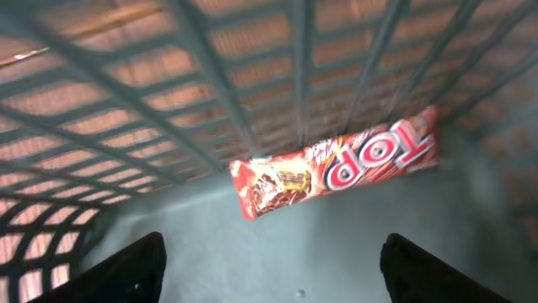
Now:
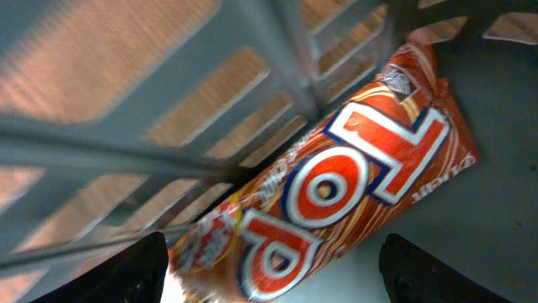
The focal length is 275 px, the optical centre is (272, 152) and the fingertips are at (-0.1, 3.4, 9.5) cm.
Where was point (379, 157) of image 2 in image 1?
[402, 146]
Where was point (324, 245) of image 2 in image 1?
[365, 175]
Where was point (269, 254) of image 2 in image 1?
[342, 169]
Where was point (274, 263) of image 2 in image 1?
[343, 174]
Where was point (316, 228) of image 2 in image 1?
[365, 165]
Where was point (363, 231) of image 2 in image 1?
[382, 176]
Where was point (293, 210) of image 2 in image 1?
[361, 154]
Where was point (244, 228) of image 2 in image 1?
[339, 153]
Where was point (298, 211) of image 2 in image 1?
[363, 155]
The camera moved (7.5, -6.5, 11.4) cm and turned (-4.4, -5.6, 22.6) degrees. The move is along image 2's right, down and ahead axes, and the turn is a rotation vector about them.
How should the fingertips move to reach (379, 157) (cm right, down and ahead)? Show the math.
Same point in image 1: (402, 146)
Lens distortion: small
With the camera's turn undone = (402, 146) rotated by (4.4, 5.6, -22.6) degrees = (420, 66)
Shift in y = 66 - 157 = -91 px
Pixels from centre = 66 - 152 = -86 px
Depth = (focal length × move down - pixels from centre × move ahead) / shift = (275 × (-6.5) - (-86) × 11.4) / (-91) = (-1787.5 - (-980.4)) / (-91) = -807.1 / (-91) = 8.9 cm
Right of the camera = (x - centre x) × depth / focal length = (379 - 272) × 8.9 / 275 = 3.5 cm
Down from the camera = (y - centre y) × depth / focal length = (157 - 152) × 8.9 / 275 = 0.2 cm
Offset = (right, down, depth) - fingertips = (3.5, 0.2, 8.9) - (-0.1, 3.4, 9.5) = (3.6, -3.2, -0.6) cm
Between the fingers? no
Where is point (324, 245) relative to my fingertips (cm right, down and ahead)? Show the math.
Same point in image 1: (365, 175)
Lens distortion: small
With the camera's turn undone = (365, 175) rotated by (4.4, 5.6, -22.6) degrees = (393, 110)
Shift in y = 110 - 245 = -135 px
Pixels from centre = 110 - 152 = -42 px
Depth = (focal length × move down - pixels from centre × move ahead) / shift = (275 × (-6.5) - (-42) × 11.4) / (-135) = (-1787.5 - (-478.8)) / (-135) = -1308.7 / (-135) = 9.7 cm
Right of the camera = (x - centre x) × depth / focal length = (324 - 272) × 9.7 / 275 = 1.8 cm
Down from the camera = (y - centre y) × depth / focal length = (245 - 152) × 9.7 / 275 = 3.3 cm
Offset = (right, down, depth) - fingertips = (1.8, 3.3, 9.7) - (-0.1, 3.4, 9.5) = (1.9, -0.1, 0.2) cm
Between the fingers? yes
